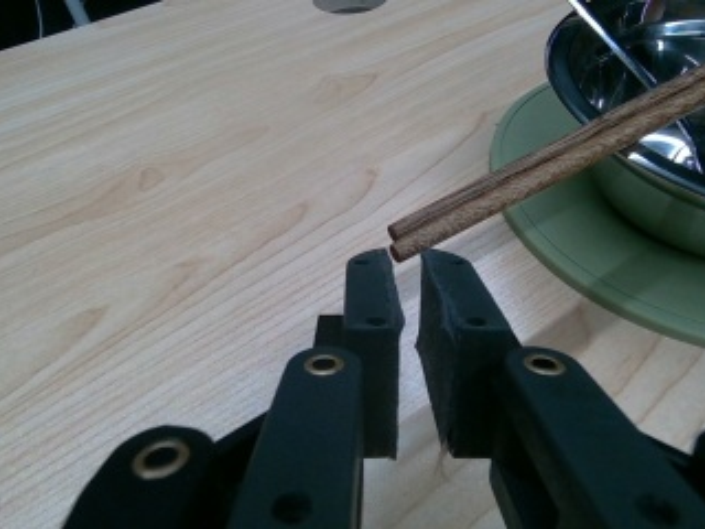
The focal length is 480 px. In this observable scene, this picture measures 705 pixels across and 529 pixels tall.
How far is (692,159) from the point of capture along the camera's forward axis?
0.17 meters

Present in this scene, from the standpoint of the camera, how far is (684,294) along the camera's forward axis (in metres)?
0.15

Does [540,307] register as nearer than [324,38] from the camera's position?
Yes

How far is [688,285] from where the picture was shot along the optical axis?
152mm

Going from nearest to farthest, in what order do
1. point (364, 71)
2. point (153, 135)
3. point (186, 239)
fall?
point (186, 239), point (153, 135), point (364, 71)

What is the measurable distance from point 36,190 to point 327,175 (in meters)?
0.13

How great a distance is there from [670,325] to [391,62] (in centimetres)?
18.8

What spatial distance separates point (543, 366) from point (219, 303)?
121 mm

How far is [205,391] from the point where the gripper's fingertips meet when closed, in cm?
7.2

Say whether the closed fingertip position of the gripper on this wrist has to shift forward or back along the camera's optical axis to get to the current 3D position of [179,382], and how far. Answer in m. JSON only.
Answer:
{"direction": "forward", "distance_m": 0.036}

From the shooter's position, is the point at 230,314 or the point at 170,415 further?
the point at 230,314

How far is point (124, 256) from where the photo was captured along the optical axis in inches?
7.24

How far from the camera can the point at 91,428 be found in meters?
0.14

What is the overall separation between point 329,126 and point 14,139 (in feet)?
0.52

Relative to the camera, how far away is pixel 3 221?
20.1 centimetres

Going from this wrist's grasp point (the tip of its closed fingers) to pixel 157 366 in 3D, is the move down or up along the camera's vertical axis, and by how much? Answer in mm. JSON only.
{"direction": "down", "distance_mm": 25}

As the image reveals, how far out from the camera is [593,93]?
172 millimetres

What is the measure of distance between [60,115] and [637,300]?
0.28m

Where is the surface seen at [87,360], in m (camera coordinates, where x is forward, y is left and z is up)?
(0.156, 0.087, -0.031)

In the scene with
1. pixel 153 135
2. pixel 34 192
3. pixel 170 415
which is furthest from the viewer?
pixel 153 135

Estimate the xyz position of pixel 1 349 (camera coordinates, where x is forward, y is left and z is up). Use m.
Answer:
(0.162, 0.119, -0.029)

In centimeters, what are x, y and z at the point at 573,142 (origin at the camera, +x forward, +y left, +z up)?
(10.3, -4.8, 2.7)

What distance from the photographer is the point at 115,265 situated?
181mm

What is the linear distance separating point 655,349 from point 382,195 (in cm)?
11.0

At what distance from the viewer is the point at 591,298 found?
6.16 inches

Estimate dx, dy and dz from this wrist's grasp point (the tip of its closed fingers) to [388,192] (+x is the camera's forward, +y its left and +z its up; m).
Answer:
(0.082, -0.004, 0.037)

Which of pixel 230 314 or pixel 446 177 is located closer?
pixel 230 314
